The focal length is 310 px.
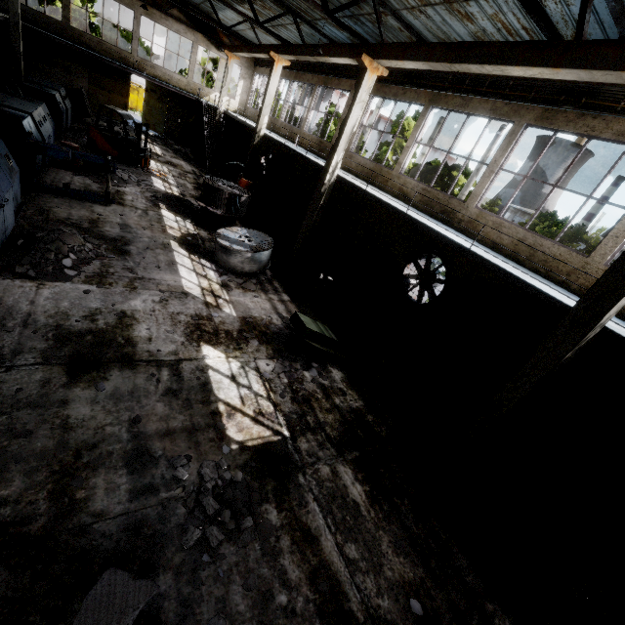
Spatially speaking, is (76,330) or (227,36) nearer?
(76,330)

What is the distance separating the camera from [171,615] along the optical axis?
11.5 ft

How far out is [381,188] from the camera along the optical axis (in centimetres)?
1420

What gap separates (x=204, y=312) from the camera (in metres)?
8.47

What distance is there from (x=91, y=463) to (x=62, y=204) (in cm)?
986

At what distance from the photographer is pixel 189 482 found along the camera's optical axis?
4727 mm

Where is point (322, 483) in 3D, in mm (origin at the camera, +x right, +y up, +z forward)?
(182, -3040, 5543)

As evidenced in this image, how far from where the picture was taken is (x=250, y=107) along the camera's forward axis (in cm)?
2789

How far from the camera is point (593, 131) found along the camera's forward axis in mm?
8102

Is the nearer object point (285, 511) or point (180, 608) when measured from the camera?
point (180, 608)

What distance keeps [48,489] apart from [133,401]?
5.41 ft

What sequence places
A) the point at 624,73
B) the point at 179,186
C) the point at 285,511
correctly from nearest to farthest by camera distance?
the point at 285,511
the point at 624,73
the point at 179,186

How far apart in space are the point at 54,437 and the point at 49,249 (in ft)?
18.0

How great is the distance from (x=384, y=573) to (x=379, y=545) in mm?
373

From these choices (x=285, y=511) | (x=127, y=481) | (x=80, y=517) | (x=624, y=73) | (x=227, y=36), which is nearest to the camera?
(x=80, y=517)

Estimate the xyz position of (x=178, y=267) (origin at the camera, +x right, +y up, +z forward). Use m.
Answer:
(-4.27, 1.44, 9.94)

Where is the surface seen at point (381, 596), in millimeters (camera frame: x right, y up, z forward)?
(976, -4021, 4430)

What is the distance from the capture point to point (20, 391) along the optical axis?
4.91 m

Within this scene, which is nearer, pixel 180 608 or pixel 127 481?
pixel 180 608

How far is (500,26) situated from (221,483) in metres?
13.7

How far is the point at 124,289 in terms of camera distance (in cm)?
799

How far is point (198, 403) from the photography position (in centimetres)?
596

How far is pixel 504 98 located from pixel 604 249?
5749mm
